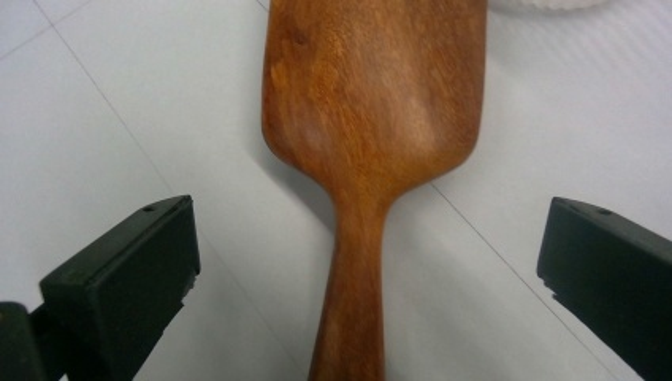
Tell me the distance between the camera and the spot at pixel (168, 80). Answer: 17.3 centimetres
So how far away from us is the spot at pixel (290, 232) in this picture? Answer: 15.1 centimetres
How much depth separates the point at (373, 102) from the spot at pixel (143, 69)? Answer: 7.3 centimetres
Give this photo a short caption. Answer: Wooden spatula between gripper jaws
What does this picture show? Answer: A brown wooden spatula lies on a white surface marked with thin lines, with a dark gripper jaw on either side and part of a white object at the top edge.
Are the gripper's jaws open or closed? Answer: Open
